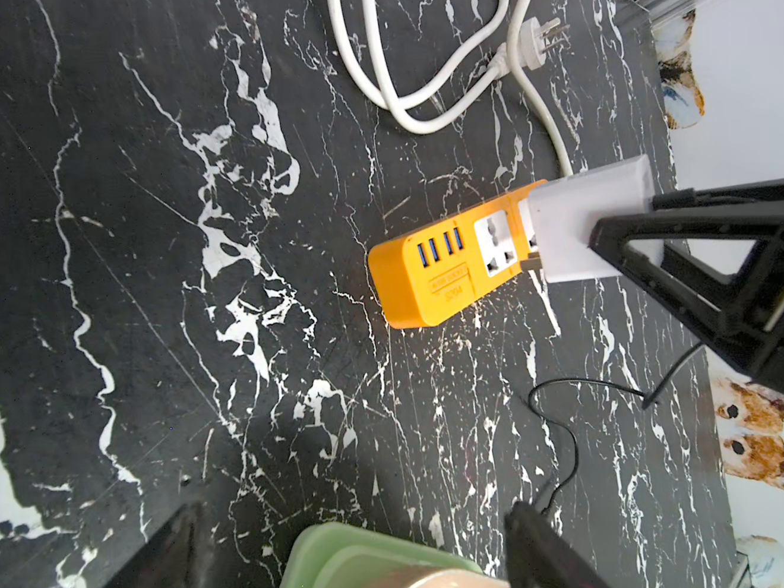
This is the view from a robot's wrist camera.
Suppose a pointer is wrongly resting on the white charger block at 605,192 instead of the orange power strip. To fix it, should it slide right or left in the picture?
left

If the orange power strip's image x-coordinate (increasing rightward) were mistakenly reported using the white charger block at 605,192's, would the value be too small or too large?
too large

